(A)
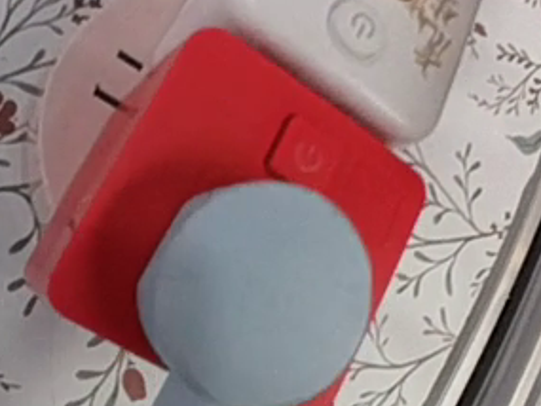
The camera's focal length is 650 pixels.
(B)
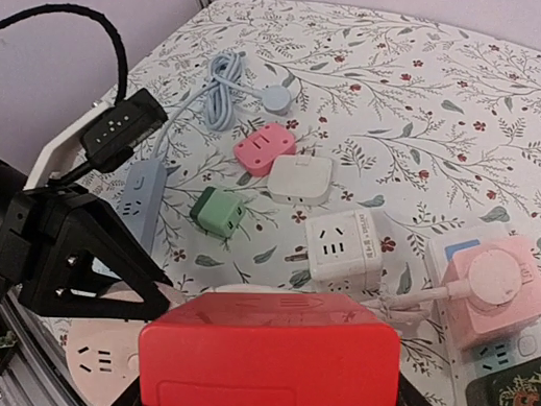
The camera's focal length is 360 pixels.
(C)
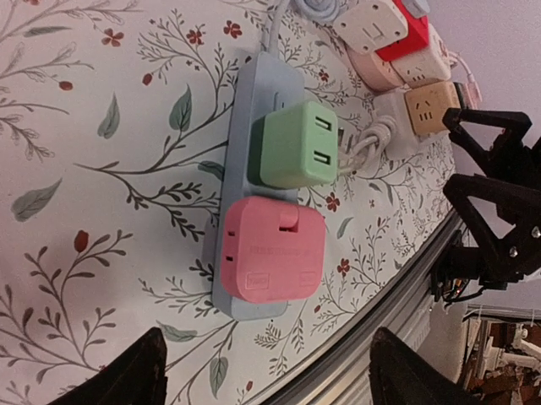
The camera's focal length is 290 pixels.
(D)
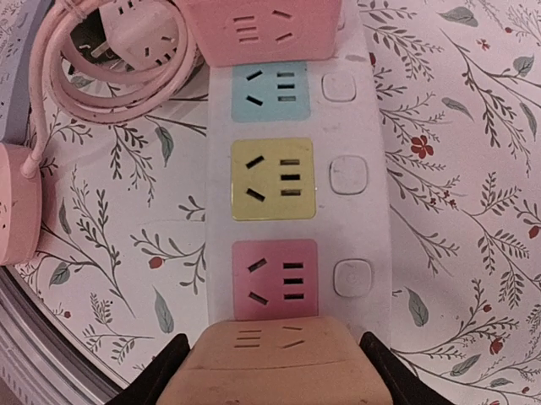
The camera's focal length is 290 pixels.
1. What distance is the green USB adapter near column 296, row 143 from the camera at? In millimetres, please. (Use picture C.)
about 135 millimetres
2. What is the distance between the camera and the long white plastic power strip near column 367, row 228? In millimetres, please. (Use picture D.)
about 112 millimetres
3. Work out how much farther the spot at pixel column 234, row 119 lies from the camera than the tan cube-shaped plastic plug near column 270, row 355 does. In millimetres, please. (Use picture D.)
about 45 millimetres
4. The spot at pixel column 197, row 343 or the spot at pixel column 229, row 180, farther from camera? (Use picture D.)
the spot at pixel column 229, row 180
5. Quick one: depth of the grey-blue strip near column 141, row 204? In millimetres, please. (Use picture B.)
about 385 millimetres
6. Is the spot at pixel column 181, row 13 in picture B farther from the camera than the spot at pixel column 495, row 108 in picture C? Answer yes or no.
yes
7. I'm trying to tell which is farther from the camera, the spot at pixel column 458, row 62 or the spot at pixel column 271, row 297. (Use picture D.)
the spot at pixel column 458, row 62
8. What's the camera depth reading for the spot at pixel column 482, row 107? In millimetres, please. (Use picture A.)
about 274 millimetres
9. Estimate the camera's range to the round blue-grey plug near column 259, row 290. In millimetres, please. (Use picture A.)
about 96 millimetres
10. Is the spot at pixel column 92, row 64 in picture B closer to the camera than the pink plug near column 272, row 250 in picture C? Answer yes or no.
no
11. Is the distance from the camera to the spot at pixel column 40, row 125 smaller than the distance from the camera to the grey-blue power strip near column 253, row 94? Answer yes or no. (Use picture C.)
yes
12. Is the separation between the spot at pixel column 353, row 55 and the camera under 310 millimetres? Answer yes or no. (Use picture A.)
yes
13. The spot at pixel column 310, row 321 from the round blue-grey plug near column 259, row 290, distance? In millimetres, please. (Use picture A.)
about 10 millimetres
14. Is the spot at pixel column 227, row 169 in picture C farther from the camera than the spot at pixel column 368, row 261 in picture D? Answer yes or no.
yes
